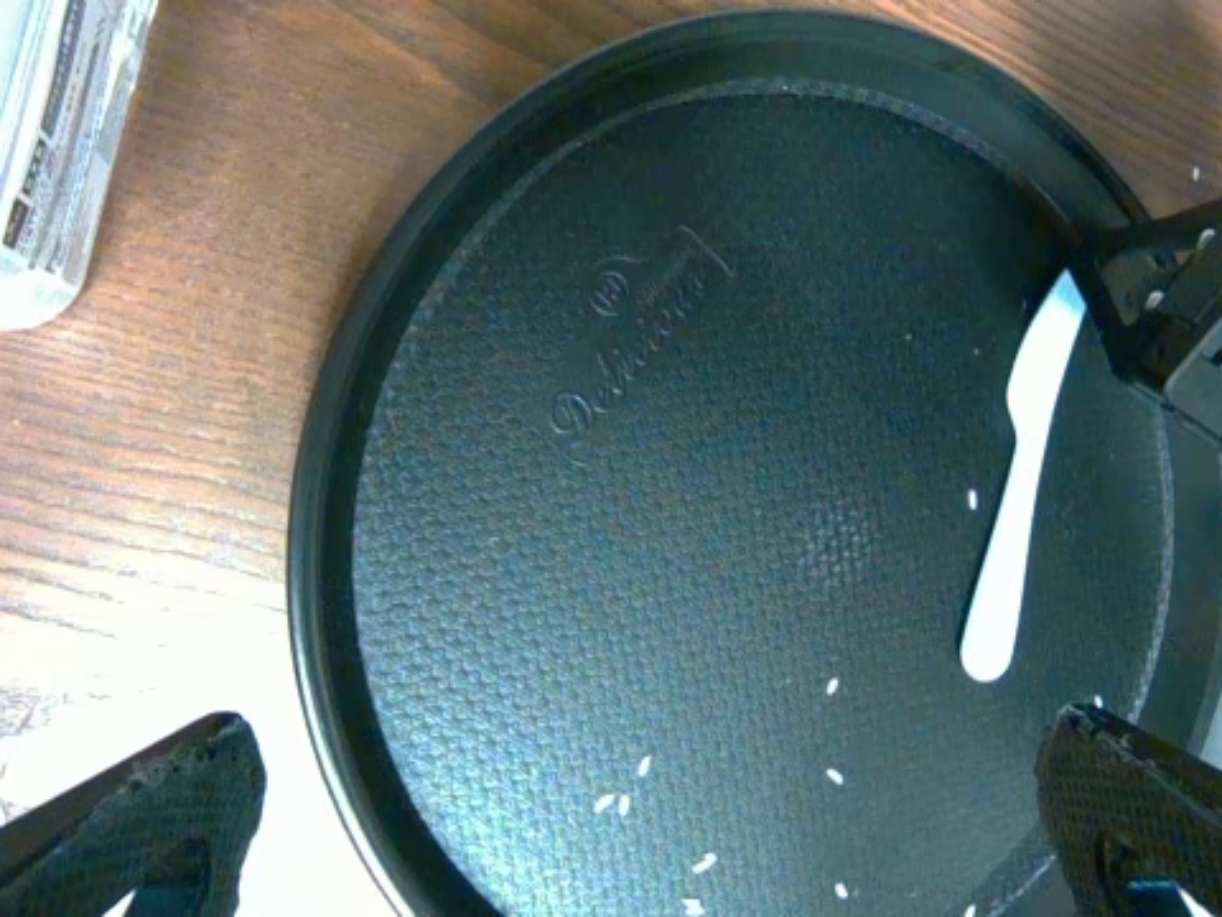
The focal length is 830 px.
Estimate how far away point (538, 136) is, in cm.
25.1
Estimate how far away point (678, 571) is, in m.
0.274
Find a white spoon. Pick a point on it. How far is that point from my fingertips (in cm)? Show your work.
Where the fingertips would meet: at (644, 753), depth ≈ 9.5 cm
White spoon: at (1057, 322), depth ≈ 32.4 cm
Forward = object depth − fingertip depth = 32.4 − 9.5 = 22.9 cm
Right of the fingertips ≈ 16.0 cm
Down from the fingertips ≈ -8.8 cm
Total distance = √(forward² + right² + down²) = √(22.9² + 16.0² + (-8.8)²) = 29.3 cm
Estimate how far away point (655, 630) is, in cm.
27.1
